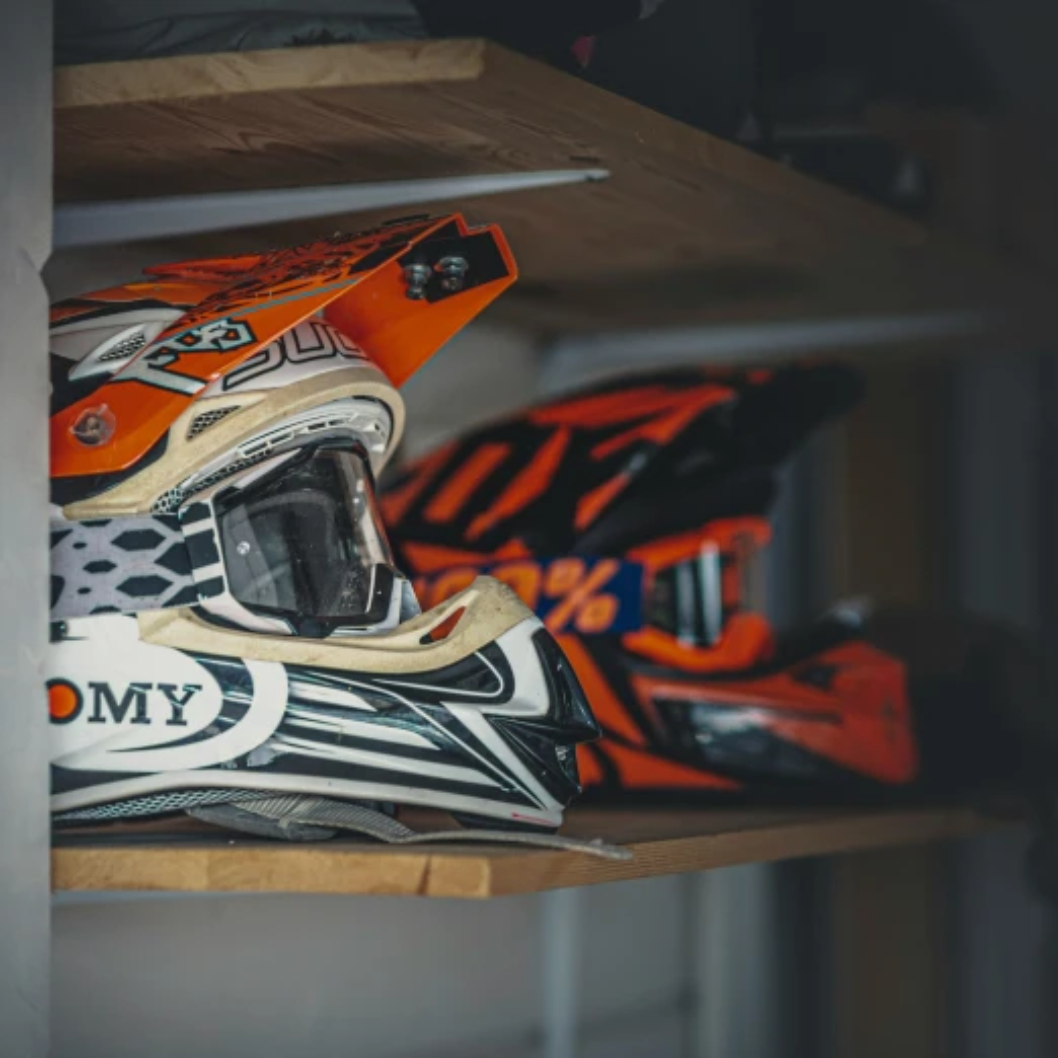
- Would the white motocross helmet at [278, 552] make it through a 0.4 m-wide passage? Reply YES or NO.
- YES
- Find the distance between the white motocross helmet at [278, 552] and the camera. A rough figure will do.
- The white motocross helmet at [278, 552] lies at roughly 1.5 m from the camera.
